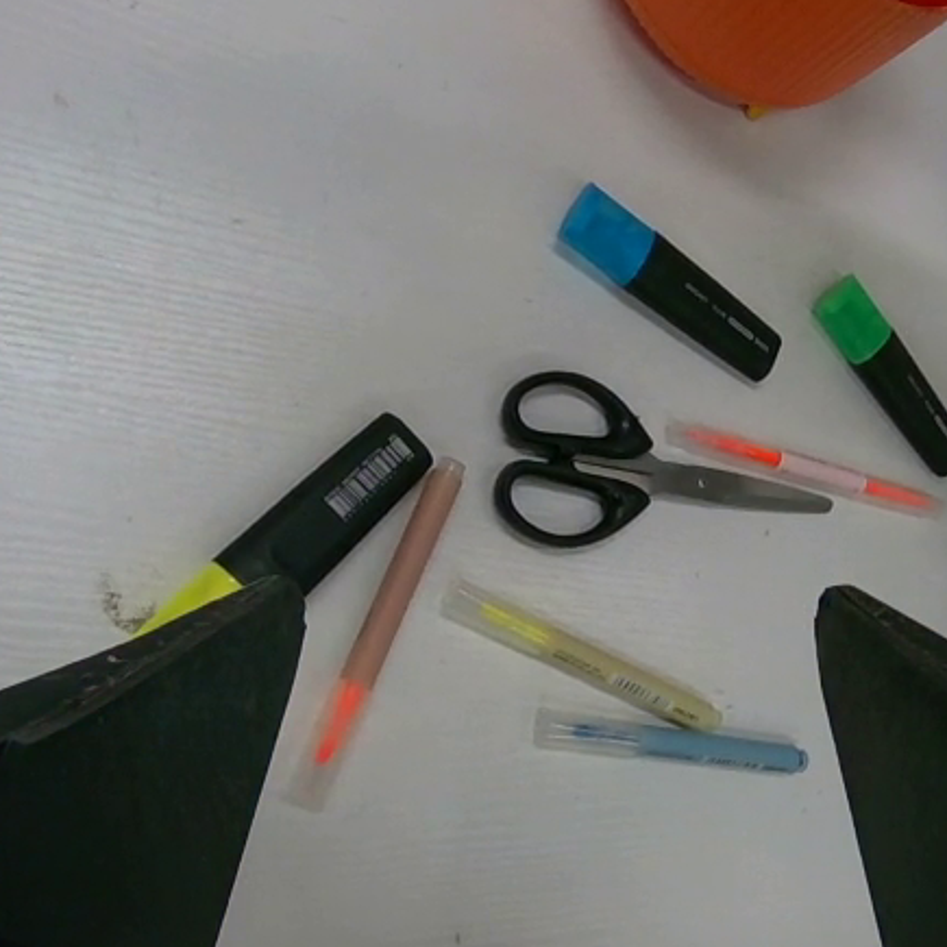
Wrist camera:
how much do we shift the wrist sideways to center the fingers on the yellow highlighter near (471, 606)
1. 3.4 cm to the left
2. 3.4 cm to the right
1
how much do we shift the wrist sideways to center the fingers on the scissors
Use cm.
2.0 cm to the right.
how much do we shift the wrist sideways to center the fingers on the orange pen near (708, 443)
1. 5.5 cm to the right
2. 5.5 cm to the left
1
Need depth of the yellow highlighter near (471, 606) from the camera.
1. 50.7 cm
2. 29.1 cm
2
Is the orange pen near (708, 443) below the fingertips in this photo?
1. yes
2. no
2
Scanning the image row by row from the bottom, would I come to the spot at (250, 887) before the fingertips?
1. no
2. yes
2
